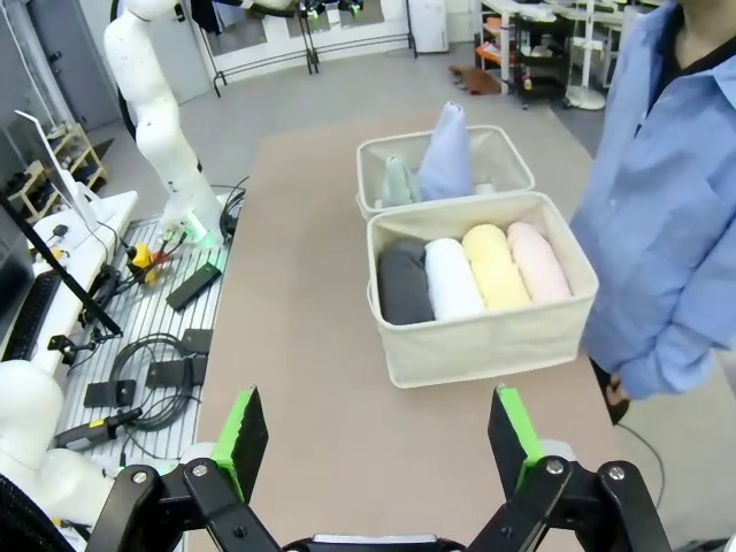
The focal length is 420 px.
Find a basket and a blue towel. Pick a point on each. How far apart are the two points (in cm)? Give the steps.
Basket: at (535, 336), depth ≈ 50.4 cm
Blue towel: at (445, 178), depth ≈ 70.2 cm
Offset in the image plane ≈ 26.3 cm
Depth offset = 70.2 − 50.4 = 19.8 cm
Total distance = √(offset in the image plane² + depth offset²) = √(26.3² + 19.8²) = 32.9 cm
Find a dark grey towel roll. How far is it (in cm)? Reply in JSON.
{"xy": [403, 275], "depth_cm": 60.3}
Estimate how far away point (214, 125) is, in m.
3.36
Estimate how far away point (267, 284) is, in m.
0.75
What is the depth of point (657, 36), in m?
0.44
